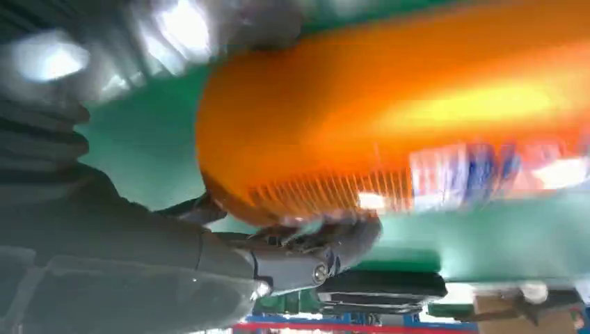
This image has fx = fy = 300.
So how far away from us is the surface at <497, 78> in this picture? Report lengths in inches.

Around 3.5 in.

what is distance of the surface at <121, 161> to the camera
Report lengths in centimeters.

Around 24.3 cm.

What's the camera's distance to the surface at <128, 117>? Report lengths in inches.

Around 7.4 in.

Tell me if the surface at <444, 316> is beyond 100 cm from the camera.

Yes.

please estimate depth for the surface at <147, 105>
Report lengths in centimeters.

Around 17.7 cm.

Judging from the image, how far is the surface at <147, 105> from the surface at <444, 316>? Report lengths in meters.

Around 2.526 m.

